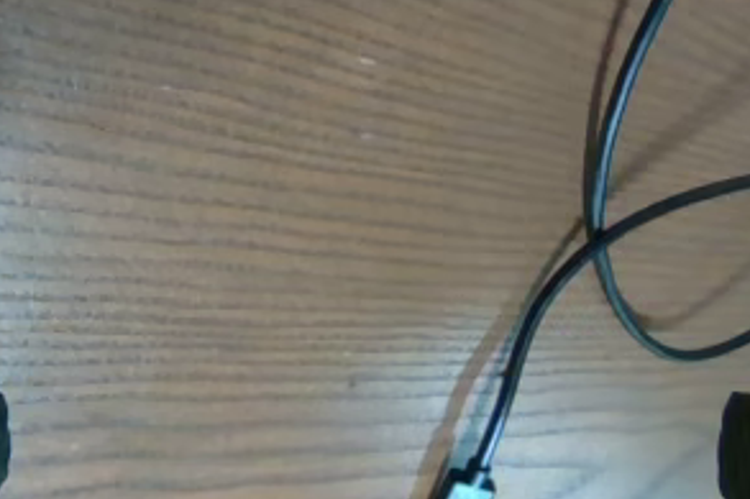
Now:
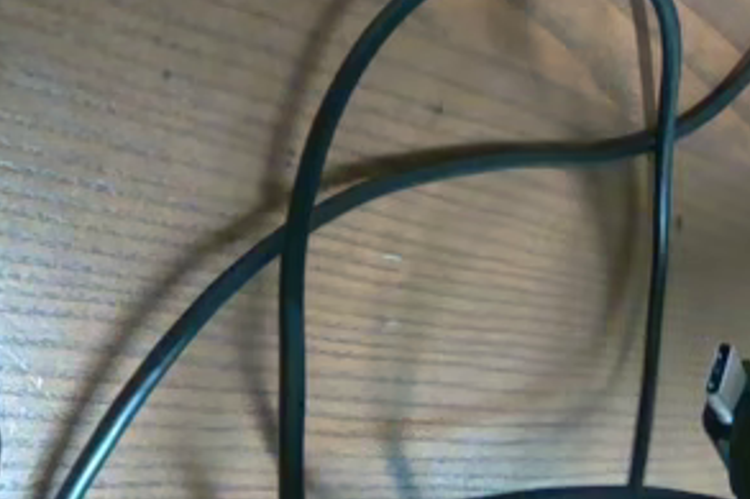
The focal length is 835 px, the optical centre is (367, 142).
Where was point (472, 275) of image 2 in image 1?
[453, 87]
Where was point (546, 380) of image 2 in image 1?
[524, 204]
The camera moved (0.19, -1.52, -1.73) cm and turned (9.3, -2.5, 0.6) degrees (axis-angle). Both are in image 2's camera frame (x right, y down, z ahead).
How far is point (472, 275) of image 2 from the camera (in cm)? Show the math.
Same point in image 1: (453, 87)
Lens distortion: small
Without the rotation = (453, 87) rotated by (-9.3, 2.5, -0.6) degrees = (490, 222)
Disparity in y = 222 − 275 = -53 px
Pixels from centre = 222 − 142 = 80 px
Depth = (focal length × move down − pixels from centre × move ahead) / disparity = (835 × (-1.52) − 80 × (-1.73)) / (-53) = (-1269.2 − (-138.4)) / (-53) = -1130.8 / (-53) = 21.3 cm
